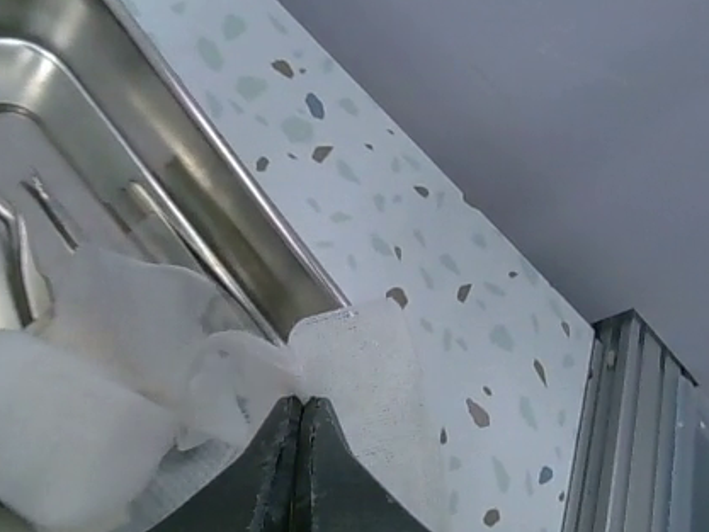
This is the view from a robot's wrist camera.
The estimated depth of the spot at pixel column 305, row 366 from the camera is 6.0 in.
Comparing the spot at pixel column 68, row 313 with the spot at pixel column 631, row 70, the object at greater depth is the spot at pixel column 631, row 70.
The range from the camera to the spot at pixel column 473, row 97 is 16.8 in.
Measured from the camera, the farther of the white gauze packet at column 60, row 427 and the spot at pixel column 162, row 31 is the spot at pixel column 162, row 31.
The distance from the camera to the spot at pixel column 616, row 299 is 20.0 in.
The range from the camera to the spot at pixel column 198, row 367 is 8.9 in.
